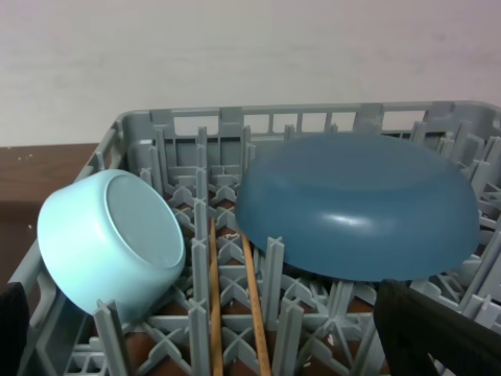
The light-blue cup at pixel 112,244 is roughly 10.5 centimetres across.
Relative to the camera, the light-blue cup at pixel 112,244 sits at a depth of 21.6 centimetres.
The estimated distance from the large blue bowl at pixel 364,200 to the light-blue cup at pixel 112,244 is 17.4 centimetres.
